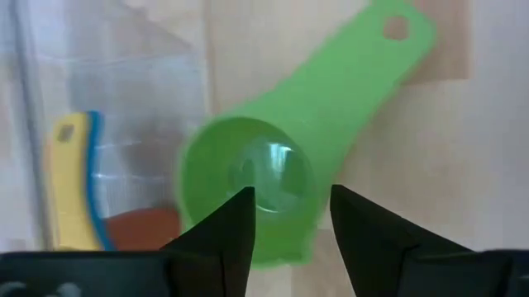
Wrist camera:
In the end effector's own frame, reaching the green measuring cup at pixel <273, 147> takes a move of 0.7 cm left, 1.3 cm up and 2.6 cm forward.
